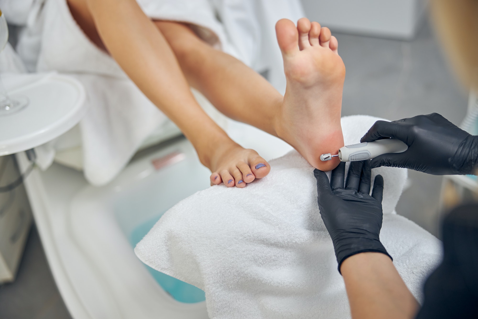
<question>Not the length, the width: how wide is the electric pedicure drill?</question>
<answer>Approximately 1.0 inches</answer>
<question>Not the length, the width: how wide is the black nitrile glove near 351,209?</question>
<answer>Approximately 3.7 inches</answer>
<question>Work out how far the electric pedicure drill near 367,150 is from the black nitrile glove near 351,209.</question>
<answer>Approximately 3.8 inches</answer>
